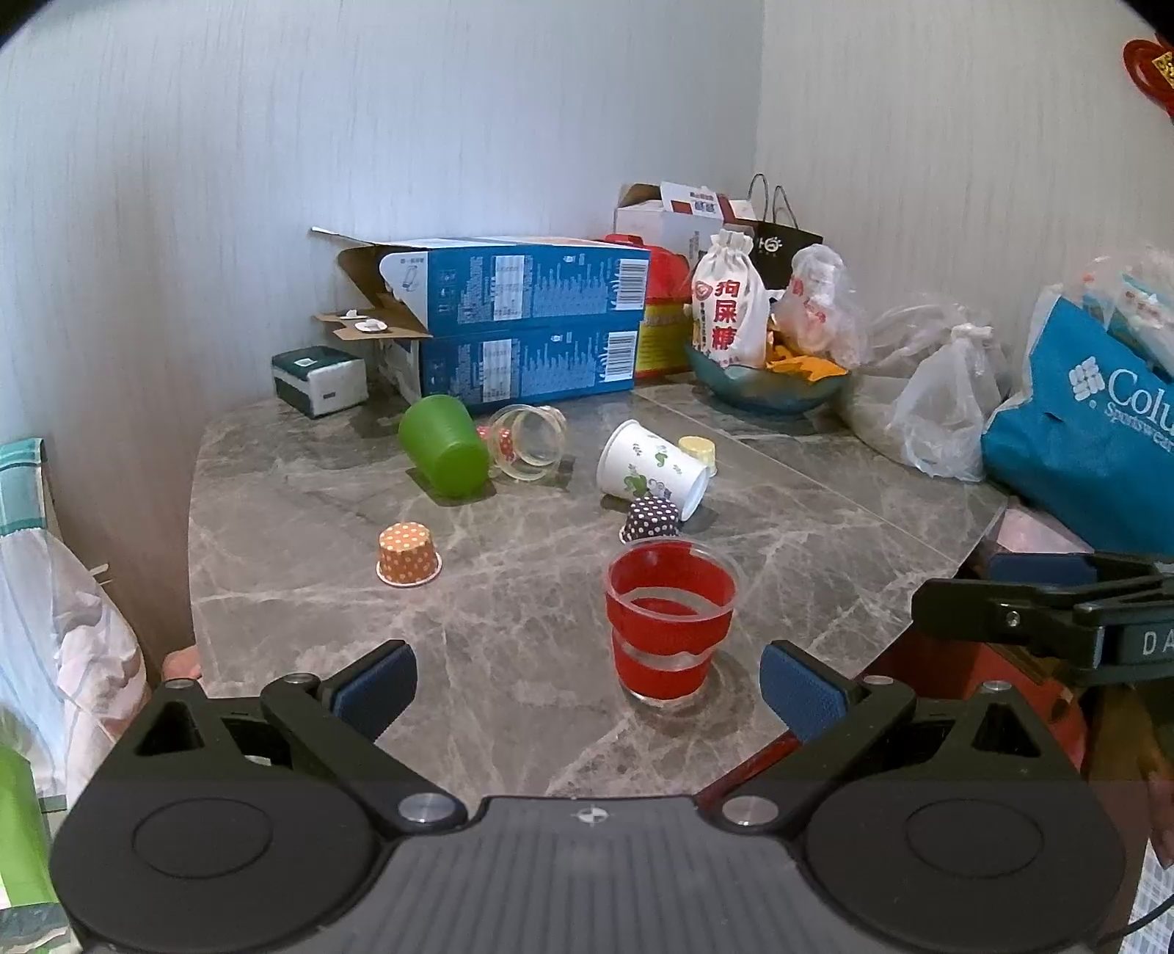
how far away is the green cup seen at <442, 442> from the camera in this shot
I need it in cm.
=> 45.4
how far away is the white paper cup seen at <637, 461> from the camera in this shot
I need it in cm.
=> 44.7
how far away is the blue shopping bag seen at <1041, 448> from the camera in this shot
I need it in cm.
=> 49.0
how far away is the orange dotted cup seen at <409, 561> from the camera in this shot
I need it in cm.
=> 36.6
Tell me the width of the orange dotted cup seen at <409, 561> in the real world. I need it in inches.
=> 1.7
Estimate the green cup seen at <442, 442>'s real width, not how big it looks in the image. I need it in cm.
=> 6.1
